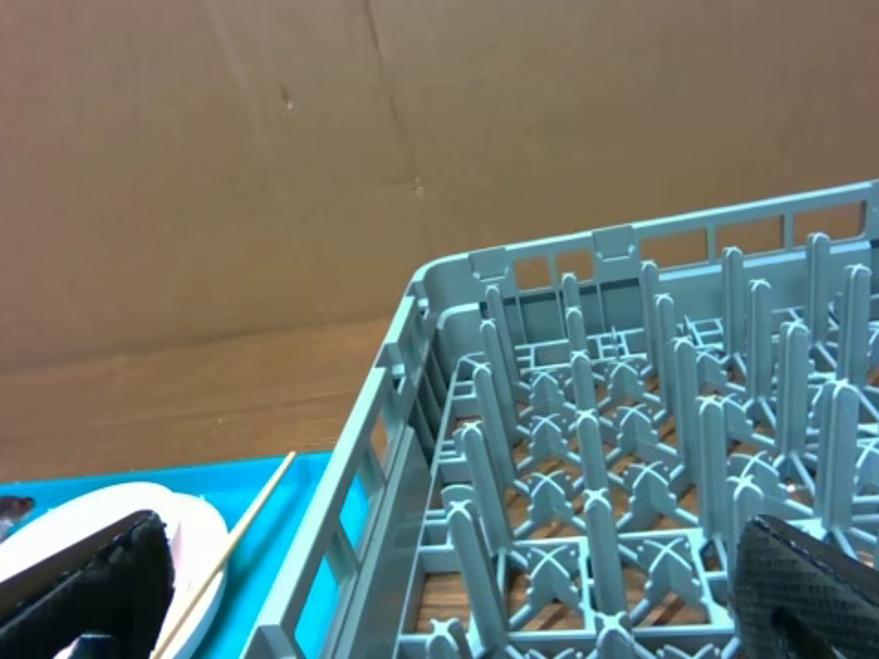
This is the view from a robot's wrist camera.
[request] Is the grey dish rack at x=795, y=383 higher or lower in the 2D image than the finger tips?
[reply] Higher
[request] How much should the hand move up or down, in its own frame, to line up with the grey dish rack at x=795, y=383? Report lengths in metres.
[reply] 0.081 down
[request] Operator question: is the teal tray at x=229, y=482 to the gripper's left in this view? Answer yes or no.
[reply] Yes
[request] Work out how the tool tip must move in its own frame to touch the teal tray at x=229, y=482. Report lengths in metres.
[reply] 0.163 left, 0.210 down, 0.272 forward
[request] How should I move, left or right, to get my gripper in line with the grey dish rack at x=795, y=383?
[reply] right
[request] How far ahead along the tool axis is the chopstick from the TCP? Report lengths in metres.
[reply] 0.212
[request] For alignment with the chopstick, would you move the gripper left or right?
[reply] left
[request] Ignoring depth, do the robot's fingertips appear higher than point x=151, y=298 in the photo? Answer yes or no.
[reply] No
